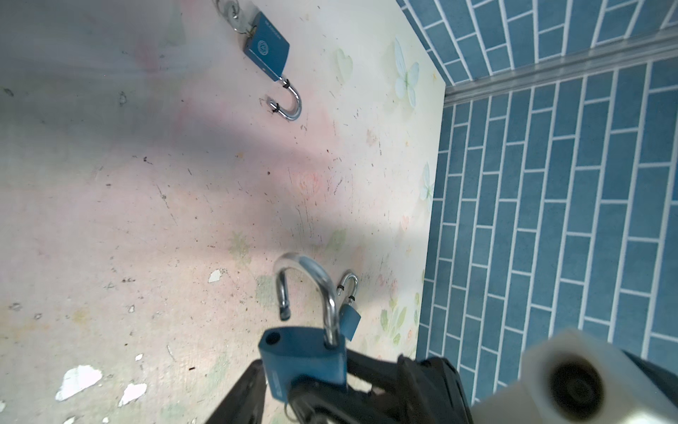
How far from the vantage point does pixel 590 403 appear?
0.075 m

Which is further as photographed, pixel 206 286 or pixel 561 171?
pixel 561 171

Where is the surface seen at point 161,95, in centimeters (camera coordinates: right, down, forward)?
(-12.2, -9.3, 17.3)

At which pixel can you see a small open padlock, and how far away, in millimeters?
(350,315), 353 millimeters

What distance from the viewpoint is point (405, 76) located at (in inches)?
17.31

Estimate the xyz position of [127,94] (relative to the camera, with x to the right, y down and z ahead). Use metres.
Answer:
(-0.135, -0.086, 0.159)

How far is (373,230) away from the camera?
1.329 feet

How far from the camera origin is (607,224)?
458mm

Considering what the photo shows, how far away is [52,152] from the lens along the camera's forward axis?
0.451 ft

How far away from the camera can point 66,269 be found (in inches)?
5.75

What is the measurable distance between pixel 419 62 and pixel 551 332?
1.956 feet

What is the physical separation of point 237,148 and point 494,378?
724mm

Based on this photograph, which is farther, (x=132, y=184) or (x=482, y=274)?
(x=482, y=274)

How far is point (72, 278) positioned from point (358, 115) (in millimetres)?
338

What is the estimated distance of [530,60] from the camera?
1.660 ft

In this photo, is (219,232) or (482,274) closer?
(219,232)

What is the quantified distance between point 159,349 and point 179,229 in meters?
0.089

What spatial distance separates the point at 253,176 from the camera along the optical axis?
0.232 meters
